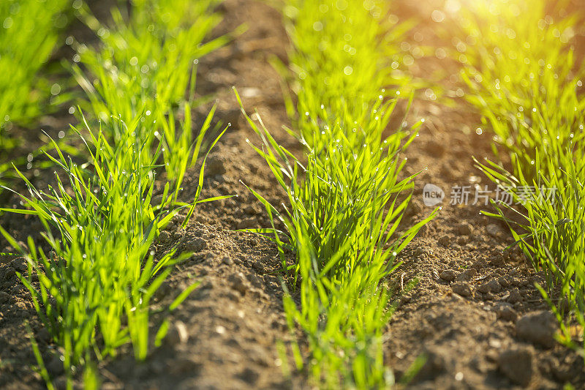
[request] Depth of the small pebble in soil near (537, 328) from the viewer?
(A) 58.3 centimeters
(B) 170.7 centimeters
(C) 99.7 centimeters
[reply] (A)
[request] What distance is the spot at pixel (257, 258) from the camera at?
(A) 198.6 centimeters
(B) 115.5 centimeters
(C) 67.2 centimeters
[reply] (C)
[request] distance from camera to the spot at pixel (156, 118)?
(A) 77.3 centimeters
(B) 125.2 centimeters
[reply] (A)
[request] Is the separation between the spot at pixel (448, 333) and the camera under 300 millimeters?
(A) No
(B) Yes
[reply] (A)
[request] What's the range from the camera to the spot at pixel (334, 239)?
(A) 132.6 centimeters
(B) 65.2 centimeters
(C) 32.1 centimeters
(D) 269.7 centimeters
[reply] (B)
